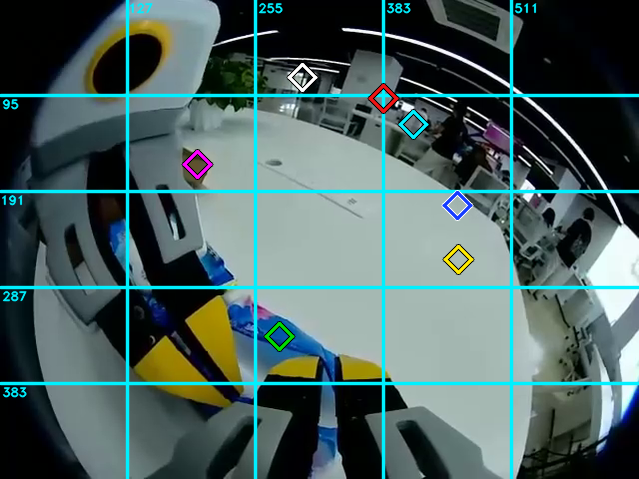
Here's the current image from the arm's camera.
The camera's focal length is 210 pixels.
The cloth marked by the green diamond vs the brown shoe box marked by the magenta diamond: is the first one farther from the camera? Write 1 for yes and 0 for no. 0
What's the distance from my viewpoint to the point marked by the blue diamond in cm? 63.3 centimeters
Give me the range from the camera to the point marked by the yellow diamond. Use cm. 37.5 centimeters
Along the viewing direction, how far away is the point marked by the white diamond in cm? 414.2 centimeters
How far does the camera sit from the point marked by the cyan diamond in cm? 415.2 centimeters
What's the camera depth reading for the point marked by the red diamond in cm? 399.7 centimeters
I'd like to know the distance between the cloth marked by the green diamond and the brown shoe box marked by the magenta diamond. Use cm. 30.3 centimeters
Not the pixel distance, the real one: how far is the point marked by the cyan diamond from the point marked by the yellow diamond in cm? 532.3 centimeters
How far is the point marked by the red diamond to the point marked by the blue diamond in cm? 509.7 centimeters
